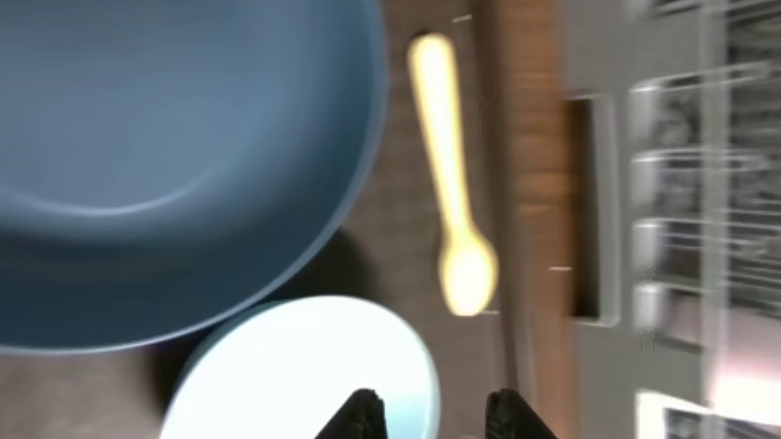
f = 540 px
whats the distance to the spoon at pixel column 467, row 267 from the gripper fingers
Report lengths in millimetres. Tell me briefly.
=> Around 219mm to the spoon.
Need the left-right offset of the light blue cup wrt the fingertips. Report lengths in millimetres. Tell me briefly.
=> Approximately 57mm left.
Along the approach axis only, how far from the fingertips to the light blue cup? Report lengths in millimetres. Tell me briefly.
=> Approx. 136mm.
